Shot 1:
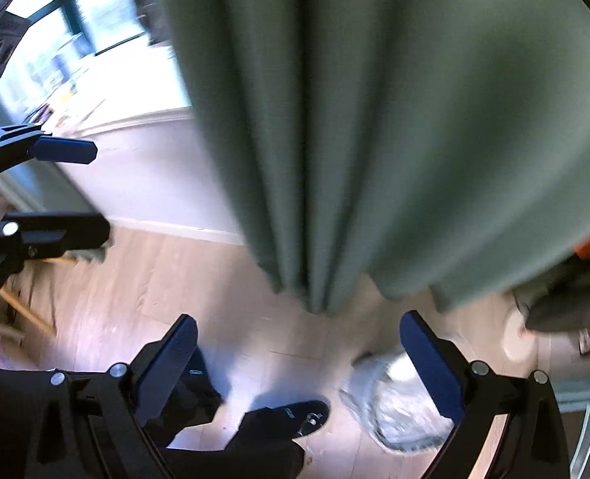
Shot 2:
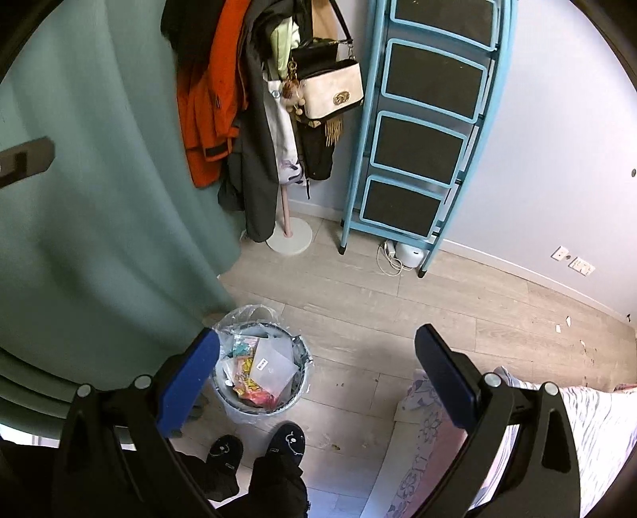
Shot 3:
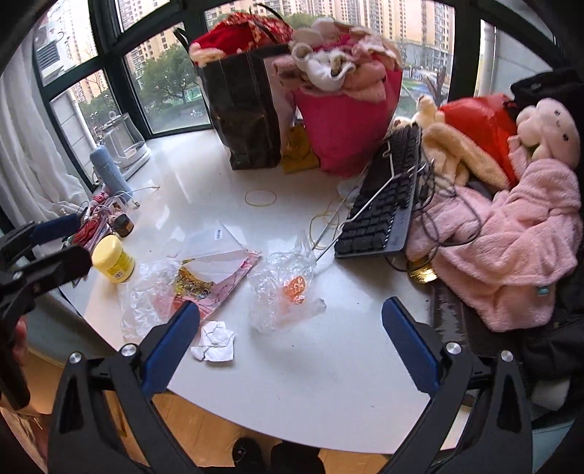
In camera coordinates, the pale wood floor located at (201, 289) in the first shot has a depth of 0.811 m.
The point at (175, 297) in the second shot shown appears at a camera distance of 0.657 m.
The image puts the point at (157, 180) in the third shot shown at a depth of 0.596 m.
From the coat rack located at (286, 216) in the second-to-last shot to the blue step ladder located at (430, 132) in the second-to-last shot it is 0.651 m.
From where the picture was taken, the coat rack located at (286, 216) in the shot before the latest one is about 1.002 m away.
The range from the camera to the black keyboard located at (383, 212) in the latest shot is 0.313 m.
